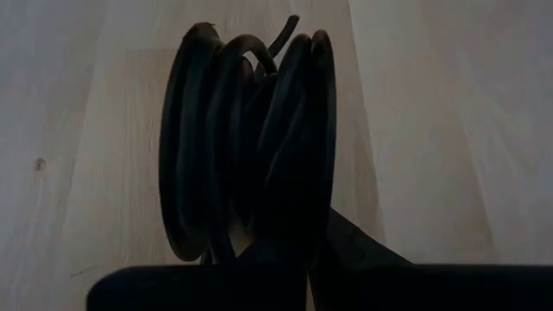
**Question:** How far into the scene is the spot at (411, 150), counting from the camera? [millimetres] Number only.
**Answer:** 119

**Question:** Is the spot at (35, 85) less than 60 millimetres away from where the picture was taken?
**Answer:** No

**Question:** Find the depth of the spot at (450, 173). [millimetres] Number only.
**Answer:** 116

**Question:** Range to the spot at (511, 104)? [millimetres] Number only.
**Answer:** 126

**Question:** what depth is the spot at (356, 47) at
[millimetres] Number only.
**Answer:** 136

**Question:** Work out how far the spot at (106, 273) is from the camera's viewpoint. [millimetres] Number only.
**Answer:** 105

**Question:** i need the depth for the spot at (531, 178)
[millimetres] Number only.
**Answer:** 115

